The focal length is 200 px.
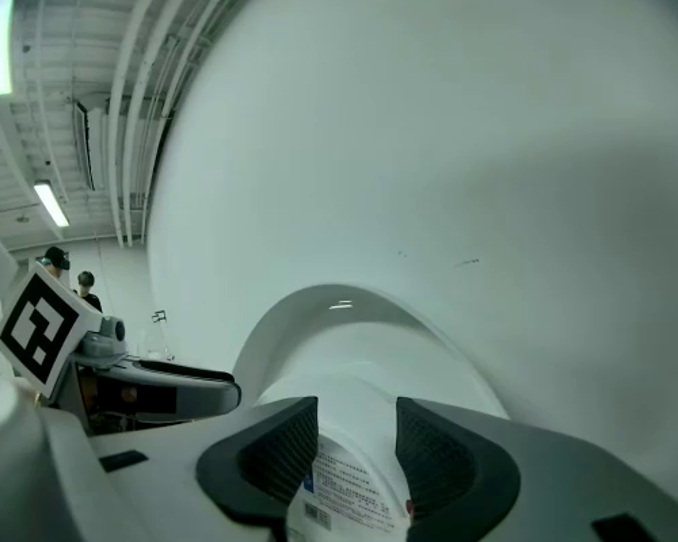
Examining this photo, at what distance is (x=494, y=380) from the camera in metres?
0.149

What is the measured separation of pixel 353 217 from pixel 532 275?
20.3cm

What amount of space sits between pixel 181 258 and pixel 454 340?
1129 mm

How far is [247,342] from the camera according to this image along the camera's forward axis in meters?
0.219

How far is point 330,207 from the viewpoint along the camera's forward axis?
28.0 centimetres

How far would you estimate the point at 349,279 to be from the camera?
0.260 metres

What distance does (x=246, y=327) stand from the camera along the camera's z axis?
45.0cm

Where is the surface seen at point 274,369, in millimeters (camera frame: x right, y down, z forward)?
(-83, 122, 235)

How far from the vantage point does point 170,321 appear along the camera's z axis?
4.278ft

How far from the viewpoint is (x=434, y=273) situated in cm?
19.3

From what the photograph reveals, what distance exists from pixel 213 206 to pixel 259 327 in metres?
0.531

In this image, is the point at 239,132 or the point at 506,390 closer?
the point at 506,390

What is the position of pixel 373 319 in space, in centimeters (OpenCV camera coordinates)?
(3.1, 4.4, 18.1)

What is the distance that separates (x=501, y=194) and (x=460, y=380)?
0.550 feet

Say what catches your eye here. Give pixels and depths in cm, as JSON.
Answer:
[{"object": "seat", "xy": [355, 347], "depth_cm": 18.9}]

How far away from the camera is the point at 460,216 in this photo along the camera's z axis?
17.8 centimetres

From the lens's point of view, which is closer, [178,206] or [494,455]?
[494,455]

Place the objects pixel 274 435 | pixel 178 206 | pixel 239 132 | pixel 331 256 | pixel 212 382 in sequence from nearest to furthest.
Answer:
pixel 274 435 → pixel 212 382 → pixel 331 256 → pixel 239 132 → pixel 178 206
